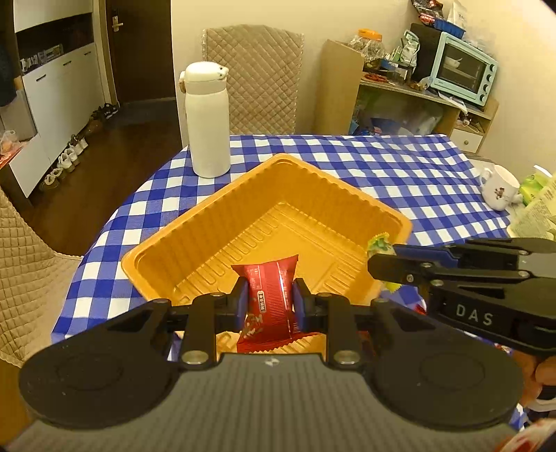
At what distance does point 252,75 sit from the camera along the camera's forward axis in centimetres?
98.7

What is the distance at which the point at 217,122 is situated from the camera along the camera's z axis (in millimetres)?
367

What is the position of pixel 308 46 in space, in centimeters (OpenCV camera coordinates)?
(17.7, -83.5, 104.2)

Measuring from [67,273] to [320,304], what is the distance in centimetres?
82.7

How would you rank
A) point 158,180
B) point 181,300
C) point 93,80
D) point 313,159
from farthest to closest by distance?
point 93,80
point 313,159
point 158,180
point 181,300

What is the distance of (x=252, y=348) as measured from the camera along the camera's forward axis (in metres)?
0.14

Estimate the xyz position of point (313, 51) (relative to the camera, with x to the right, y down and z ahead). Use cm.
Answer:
(20.5, -82.1, 106.6)

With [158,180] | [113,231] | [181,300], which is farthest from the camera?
[158,180]

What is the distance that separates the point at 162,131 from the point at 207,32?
4.635 feet

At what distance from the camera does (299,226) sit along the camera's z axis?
36.5 centimetres

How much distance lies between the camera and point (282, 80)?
1019mm

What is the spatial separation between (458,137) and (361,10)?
0.80m

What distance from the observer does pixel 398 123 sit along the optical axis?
1172 mm

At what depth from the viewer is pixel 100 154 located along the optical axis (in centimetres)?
178.8

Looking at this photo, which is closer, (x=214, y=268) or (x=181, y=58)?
(x=214, y=268)

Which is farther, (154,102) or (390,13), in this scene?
(154,102)

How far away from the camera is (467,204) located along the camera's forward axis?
438 millimetres

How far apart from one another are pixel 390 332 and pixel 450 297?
0.06 meters

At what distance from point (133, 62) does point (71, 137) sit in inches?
43.54

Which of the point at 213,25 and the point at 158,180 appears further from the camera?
the point at 213,25

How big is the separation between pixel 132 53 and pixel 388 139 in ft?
9.29

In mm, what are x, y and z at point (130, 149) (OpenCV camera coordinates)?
(-1150, -576, 1839)

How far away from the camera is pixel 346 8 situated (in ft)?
2.91
